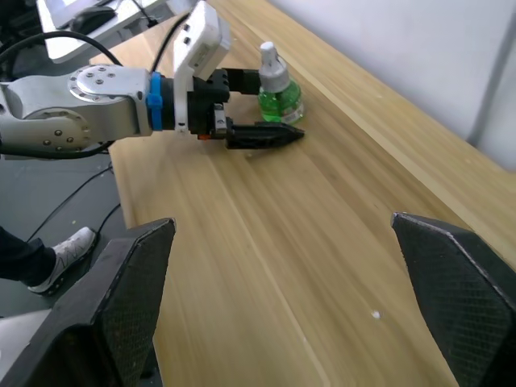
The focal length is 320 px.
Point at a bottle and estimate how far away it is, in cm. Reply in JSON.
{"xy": [280, 101], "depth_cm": 32.0}
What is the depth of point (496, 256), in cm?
6.7
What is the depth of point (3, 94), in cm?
24.8
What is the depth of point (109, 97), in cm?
26.5
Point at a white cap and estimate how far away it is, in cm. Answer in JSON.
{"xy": [275, 76], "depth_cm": 30.5}
